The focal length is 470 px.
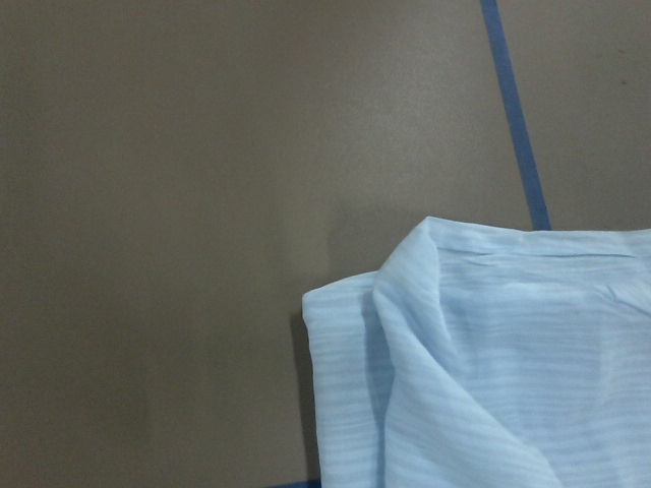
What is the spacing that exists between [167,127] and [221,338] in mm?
99

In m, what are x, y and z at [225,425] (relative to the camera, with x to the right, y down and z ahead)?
(-0.041, 0.073, 0.193)

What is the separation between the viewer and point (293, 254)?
0.214 m

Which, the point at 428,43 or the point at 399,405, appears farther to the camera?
the point at 428,43

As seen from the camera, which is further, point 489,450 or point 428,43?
point 428,43

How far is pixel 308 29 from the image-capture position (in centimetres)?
24.0

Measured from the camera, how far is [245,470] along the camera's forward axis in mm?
190

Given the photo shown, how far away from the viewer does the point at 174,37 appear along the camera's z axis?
22.8cm

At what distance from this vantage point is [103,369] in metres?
0.191

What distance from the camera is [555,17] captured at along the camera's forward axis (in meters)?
0.268

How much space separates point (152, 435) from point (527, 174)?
0.212 m

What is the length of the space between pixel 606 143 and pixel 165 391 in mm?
252

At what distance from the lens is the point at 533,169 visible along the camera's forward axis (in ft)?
0.796

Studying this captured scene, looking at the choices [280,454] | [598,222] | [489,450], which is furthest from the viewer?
[598,222]

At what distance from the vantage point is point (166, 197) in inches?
8.28

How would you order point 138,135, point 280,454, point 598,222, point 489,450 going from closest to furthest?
point 489,450 < point 280,454 < point 138,135 < point 598,222

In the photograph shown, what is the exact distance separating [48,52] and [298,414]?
199 mm

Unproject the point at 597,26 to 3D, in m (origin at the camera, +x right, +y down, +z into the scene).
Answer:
(0.156, -0.127, 0.271)

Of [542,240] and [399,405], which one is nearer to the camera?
[399,405]

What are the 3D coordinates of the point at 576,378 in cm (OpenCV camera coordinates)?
(10.9, 5.8, 20.6)

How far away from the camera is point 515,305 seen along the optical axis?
0.665 feet

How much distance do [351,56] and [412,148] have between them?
0.057 meters

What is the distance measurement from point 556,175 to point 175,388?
0.690ft
